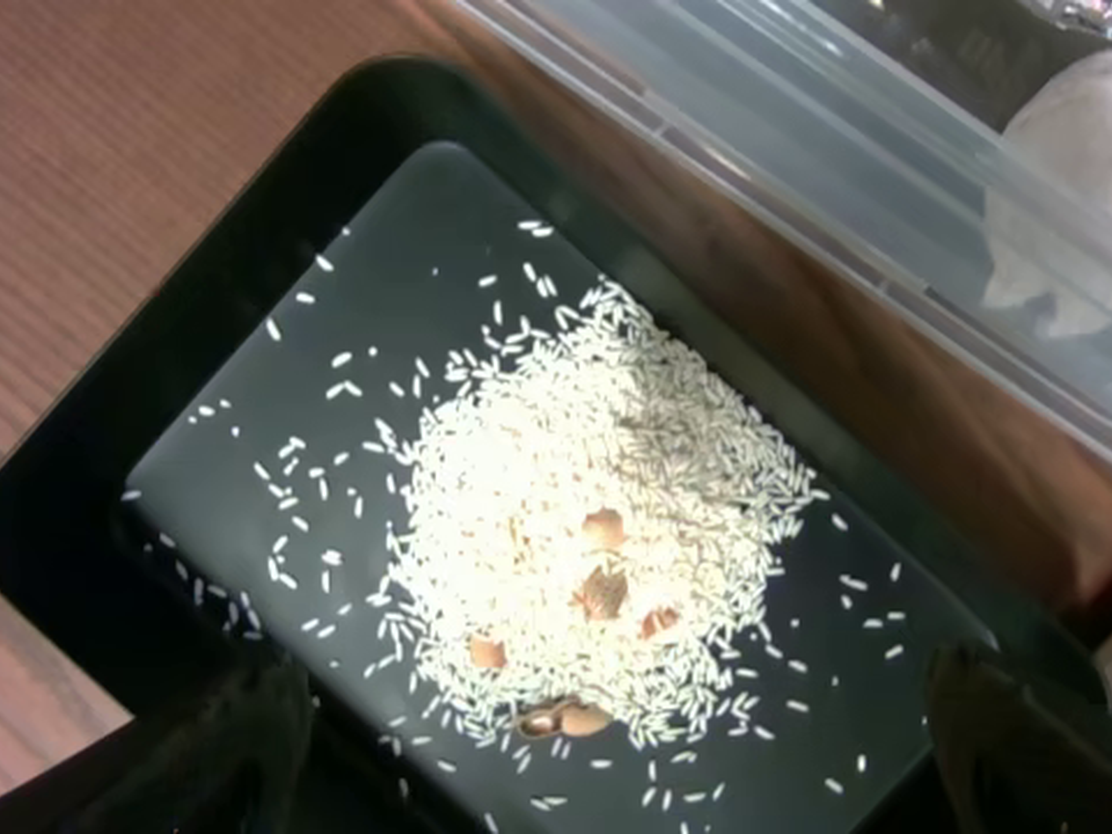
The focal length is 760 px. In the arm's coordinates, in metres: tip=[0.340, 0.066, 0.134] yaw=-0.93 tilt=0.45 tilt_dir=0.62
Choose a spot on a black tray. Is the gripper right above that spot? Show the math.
Black tray: pixel (61, 540)
Going straight down, the gripper lands at: (602, 524)
Error right in the image ≈ -0.164 m
Error up in the image ≈ -0.006 m
Image right, in the arm's axes = (cos(yaw), sin(yaw)) = (cos(-0.93), sin(-0.93)) = (0.598, -0.802)
Image up, in the arm's axes = (-sin(yaw), cos(yaw)) = (0.802, 0.598)
Move = error right × image right + error up × image up = -0.164 × (0.598, -0.802) + (-0.006) × (0.802, 0.598) = (-0.103, 0.128) m
Goal = tip + move = (0.340, 0.066) + (-0.103, 0.128) = (0.237, 0.194) m
Length of the move = √((-0.103)² + 0.128²) = 0.164 m
Lined up (within 0.02 m)? 0.164 ≥ 0.02, so no
